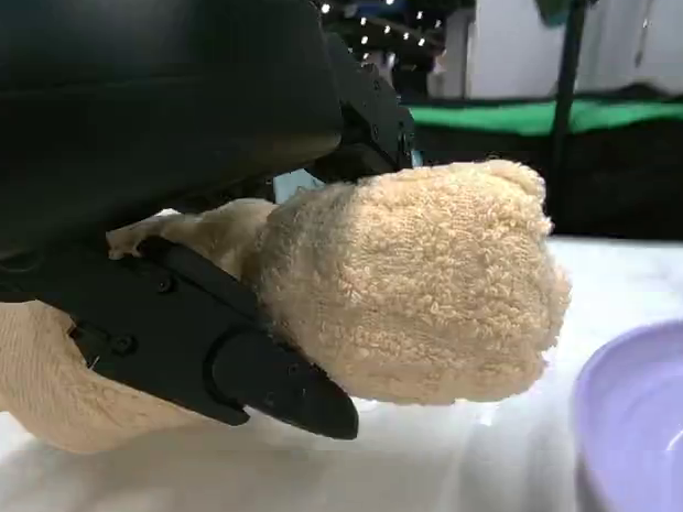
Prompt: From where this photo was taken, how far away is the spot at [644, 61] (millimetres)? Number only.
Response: 1549

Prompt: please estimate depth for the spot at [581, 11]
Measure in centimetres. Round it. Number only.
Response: 63

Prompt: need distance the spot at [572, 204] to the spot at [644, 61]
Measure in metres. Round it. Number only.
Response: 1.25

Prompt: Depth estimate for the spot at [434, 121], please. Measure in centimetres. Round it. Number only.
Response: 82

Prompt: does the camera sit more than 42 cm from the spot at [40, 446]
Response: No

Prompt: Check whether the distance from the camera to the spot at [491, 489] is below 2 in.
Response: No

